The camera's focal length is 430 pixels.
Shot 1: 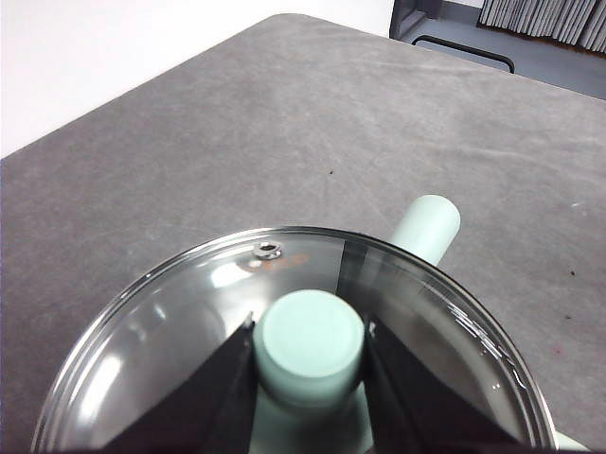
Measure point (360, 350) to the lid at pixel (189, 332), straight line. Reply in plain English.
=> Approximately 86 millimeters.
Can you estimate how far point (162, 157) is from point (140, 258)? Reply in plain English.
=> Roughly 140 millimeters in a straight line.
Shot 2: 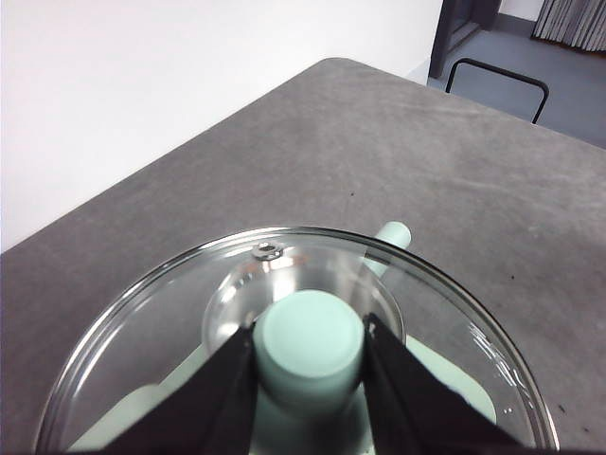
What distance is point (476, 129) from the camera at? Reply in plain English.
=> About 773 millimeters.
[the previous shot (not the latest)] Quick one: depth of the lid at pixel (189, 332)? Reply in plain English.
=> The camera is 169 millimeters from the lid at pixel (189, 332).
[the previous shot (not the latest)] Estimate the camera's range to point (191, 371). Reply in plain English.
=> Somewhere near 165 millimeters.
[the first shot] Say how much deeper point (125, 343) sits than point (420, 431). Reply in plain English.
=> Point (125, 343) sits 84 millimeters further back.
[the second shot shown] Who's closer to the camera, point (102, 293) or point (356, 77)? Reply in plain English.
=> Pretty sure it's point (102, 293).
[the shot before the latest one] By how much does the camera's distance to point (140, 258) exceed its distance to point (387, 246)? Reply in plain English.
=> That's about 168 millimeters.
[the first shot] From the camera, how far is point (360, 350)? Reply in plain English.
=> It's about 108 millimeters away.
